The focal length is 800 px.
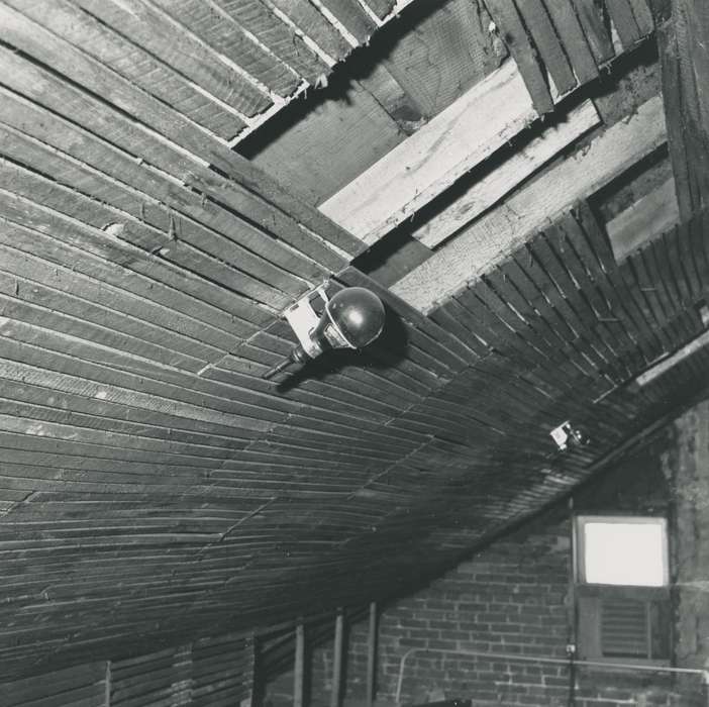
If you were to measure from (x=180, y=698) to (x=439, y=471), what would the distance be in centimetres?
231

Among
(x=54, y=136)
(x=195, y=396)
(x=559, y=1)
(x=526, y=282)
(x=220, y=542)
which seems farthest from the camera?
(x=220, y=542)

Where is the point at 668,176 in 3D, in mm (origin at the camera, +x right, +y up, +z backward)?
(1165, 658, -2980)

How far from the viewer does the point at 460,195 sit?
230 centimetres

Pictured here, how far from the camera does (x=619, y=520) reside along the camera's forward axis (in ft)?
23.7

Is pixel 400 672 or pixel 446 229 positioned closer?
pixel 446 229

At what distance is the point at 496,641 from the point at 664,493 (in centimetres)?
200

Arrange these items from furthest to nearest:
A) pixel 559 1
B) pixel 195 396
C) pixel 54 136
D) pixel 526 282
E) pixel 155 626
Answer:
pixel 155 626 → pixel 526 282 → pixel 195 396 → pixel 559 1 → pixel 54 136

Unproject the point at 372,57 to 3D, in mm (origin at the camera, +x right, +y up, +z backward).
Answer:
(38, 638, -1726)

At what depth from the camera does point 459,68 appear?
1.86 metres

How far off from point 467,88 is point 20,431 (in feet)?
4.35

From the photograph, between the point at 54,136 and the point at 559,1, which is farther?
the point at 559,1

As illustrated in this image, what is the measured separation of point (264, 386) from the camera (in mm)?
2275

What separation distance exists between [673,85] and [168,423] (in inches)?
62.3

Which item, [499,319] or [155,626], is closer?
[499,319]

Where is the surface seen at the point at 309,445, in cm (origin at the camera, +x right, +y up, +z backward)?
(-16, -33, -285)

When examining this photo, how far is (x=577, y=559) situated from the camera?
285 inches

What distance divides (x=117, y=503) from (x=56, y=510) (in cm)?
22

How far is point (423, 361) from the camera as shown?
267 cm

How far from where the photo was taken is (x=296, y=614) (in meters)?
5.99

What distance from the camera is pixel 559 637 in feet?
23.2

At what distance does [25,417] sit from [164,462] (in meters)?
0.60

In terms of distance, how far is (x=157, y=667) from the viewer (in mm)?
4750
